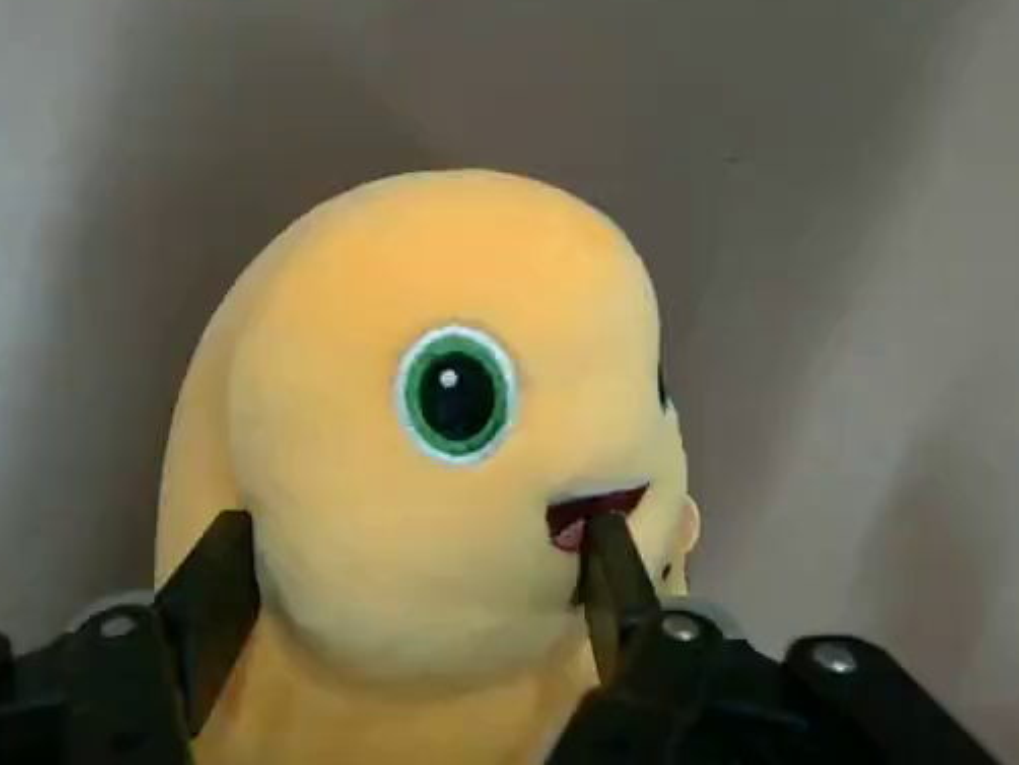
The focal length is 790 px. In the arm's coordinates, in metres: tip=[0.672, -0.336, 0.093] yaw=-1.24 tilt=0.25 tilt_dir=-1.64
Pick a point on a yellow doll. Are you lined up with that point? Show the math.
Yellow doll: pixel (425, 388)
Spot straight below the gripper: (424, 544)
Offset right in the image ≈ -0.001 m
Offset up in the image ≈ 0.036 m
Image right, in the arm's axes = (cos(yaw), sin(yaw)) = (cos(-1.24), sin(-1.24)) = (0.325, -0.946)
Image up, in the arm's axes = (-sin(yaw), cos(yaw)) = (0.946, 0.325)
Move = offset right * image right + offset up * image up = -0.001 * (0.325, -0.946) + 0.036 * (0.946, 0.325) = (0.034, 0.013) m
New position = tip + move = (0.672, -0.336) + (0.034, 0.013) = (0.706, -0.323) m
Distance to move = sqrt(0.034^2 + 0.013^2) = 0.036 m
Lined up (within 0.02 m)? 0.036 >= 0.02, so no
